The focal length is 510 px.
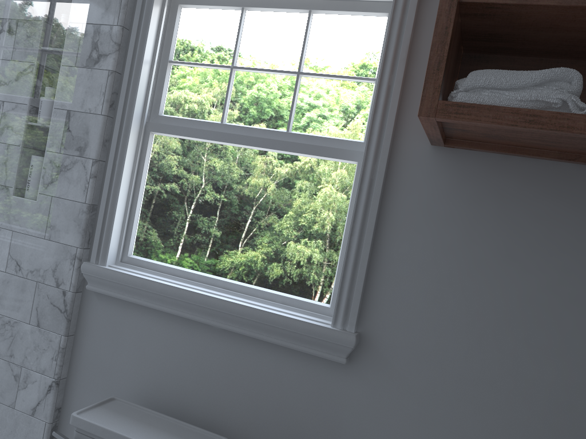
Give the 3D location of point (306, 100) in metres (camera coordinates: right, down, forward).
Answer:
(0.39, -3.41, 14.55)

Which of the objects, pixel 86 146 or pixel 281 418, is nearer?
pixel 281 418

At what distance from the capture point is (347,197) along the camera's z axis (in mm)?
13994

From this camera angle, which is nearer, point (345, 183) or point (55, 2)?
point (55, 2)

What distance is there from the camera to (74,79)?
16.2ft

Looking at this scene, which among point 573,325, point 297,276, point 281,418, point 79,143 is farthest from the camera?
point 297,276

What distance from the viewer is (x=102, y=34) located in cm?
524

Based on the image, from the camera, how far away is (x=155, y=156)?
13.9 metres

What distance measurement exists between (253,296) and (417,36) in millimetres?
950

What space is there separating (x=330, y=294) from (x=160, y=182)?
5.53 metres

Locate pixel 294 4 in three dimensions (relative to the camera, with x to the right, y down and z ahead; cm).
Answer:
(0, -72, 170)

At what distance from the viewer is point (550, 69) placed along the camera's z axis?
1070 mm

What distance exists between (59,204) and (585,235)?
4261 millimetres

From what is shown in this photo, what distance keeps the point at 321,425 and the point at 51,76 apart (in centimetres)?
460

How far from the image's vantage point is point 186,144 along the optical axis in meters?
14.1

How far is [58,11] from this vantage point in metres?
5.06

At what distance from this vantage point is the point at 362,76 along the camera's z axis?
14565 mm

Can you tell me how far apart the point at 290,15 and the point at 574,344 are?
14959 mm

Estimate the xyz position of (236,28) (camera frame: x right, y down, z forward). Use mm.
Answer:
(-1652, -5553, 14721)

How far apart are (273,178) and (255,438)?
12696mm

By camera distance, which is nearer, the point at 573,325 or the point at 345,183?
the point at 573,325

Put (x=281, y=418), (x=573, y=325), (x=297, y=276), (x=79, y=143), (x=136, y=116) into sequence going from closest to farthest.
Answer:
1. (x=573, y=325)
2. (x=281, y=418)
3. (x=136, y=116)
4. (x=79, y=143)
5. (x=297, y=276)

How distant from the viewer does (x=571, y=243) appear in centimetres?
133
